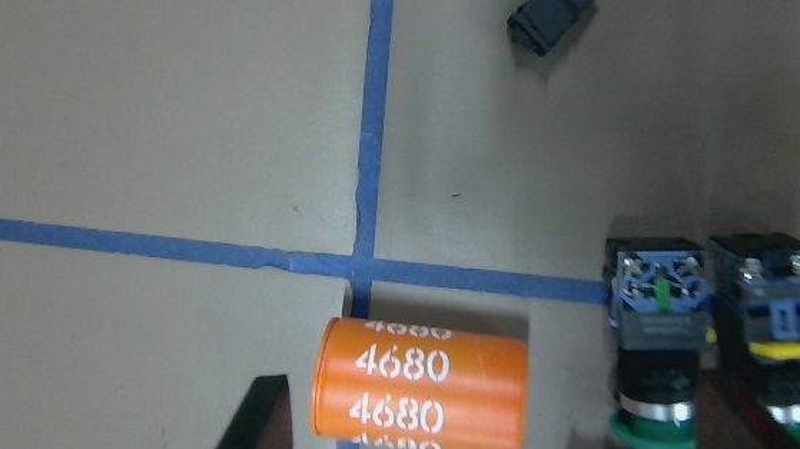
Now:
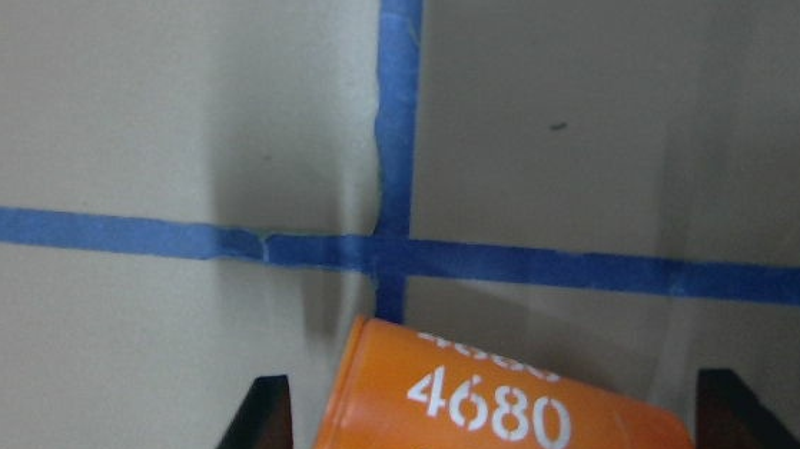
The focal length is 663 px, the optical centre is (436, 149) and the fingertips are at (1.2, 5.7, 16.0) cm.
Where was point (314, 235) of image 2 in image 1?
[319, 254]
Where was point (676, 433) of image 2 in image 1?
[514, 355]
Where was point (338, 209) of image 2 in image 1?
[333, 239]
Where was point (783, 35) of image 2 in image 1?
[572, 147]
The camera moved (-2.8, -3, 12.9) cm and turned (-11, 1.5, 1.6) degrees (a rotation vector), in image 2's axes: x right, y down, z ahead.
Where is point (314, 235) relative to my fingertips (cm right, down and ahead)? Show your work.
Same point in image 1: (319, 254)
Lens distortion: small
Corrected for the turn = (319, 254) rotated by (11, -1.5, -1.6) degrees = (304, 129)
Shift in y = 129 - 235 = -106 px
Pixels from centre = 129 - 149 = -20 px
Depth = (focal length · move down - pixels from centre · move ahead) / shift = (663 · (-3) - (-20) · 12.9) / (-106) = (-1989 - (-258)) / (-106) = -1731 / (-106) = 16.3 cm
Right of the camera = (x - centre x) · depth / focal length = (314 - 436) · 16.3 / 663 = -3.0 cm
Down from the camera = (y - centre y) · depth / focal length = (235 - 149) · 16.3 / 663 = 2.1 cm
Offset = (right, down, depth) - fingertips = (-3.0, 2.1, 16.3) - (1.2, 5.7, 16.0) = (-4.2, -3.6, 0.3) cm
Between the fingers? no
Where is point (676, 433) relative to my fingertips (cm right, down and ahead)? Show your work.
Same point in image 1: (514, 355)
Lens distortion: small
Corrected for the turn = (514, 355) rotated by (11, -1.5, -1.6) degrees = (497, 219)
Shift in y = 219 - 433 = -214 px
Pixels from centre = 219 - 149 = 70 px
Depth = (focal length · move down - pixels from centre · move ahead) / shift = (663 · (-3) - 70 · 12.9) / (-214) = (-1989 - 903) / (-214) = -2892 / (-214) = 13.5 cm
Right of the camera = (x - centre x) · depth / focal length = (676 - 436) · 13.5 / 663 = 4.9 cm
Down from the camera = (y - centre y) · depth / focal length = (433 - 149) · 13.5 / 663 = 5.8 cm
Offset = (right, down, depth) - fingertips = (4.9, 5.8, 13.5) - (1.2, 5.7, 16.0) = (3.7, 0.1, -2.5) cm
Between the fingers? maybe
